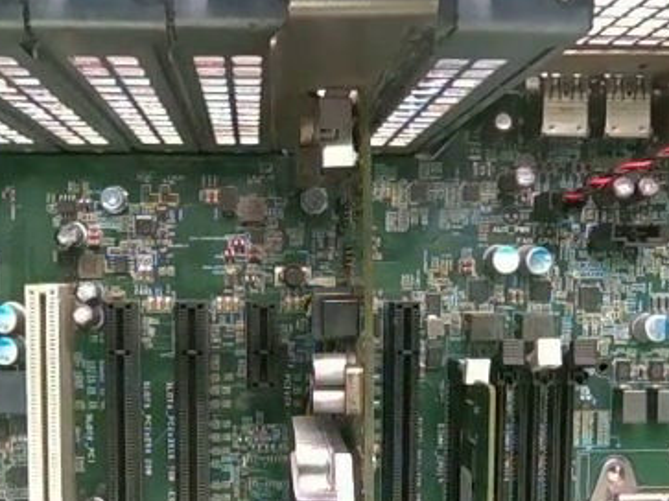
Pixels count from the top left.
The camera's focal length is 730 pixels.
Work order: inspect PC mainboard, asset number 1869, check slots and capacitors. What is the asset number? The asset number is 1869.
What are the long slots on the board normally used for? Plugging in expansion cards
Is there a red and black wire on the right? Yes, a red and black wire is at the right edge.
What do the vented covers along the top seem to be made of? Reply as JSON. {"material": "metal"}
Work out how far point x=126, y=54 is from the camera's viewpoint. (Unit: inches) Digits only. 4.7
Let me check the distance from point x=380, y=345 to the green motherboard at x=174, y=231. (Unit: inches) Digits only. 2.7
